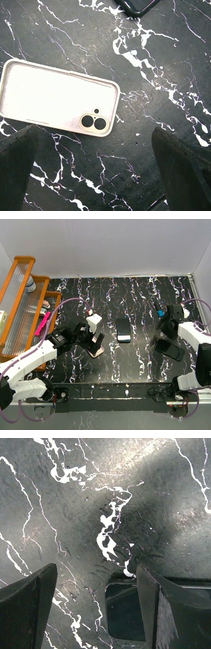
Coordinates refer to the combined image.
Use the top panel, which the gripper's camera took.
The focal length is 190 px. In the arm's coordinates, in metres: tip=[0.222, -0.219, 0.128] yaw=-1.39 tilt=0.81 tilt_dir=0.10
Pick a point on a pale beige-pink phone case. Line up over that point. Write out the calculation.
Pale beige-pink phone case: pixel (57, 97)
Spot straight below the gripper: (88, 114)
Gap right in the image: about -0.042 m
Gap up in the image: about 0.023 m
Image right, in the arm's axes = (cos(yaw), sin(yaw)) = (cos(-1.39), sin(-1.39)) = (0.180, -0.984)
Image up, in the arm's axes = (-sin(yaw), cos(yaw)) = (0.984, 0.180)
Move = gap right * image right + gap up * image up = -0.042 * (0.180, -0.984) + 0.023 * (0.984, 0.180) = (0.015, 0.045) m
New position = tip + move = (0.222, -0.219) + (0.015, 0.045) = (0.237, -0.174) m
Distance to move = sqrt(0.015^2 + 0.045^2) = 0.047 m
Lined up already (within 0.02 m)? 0.047 >= 0.02, so no
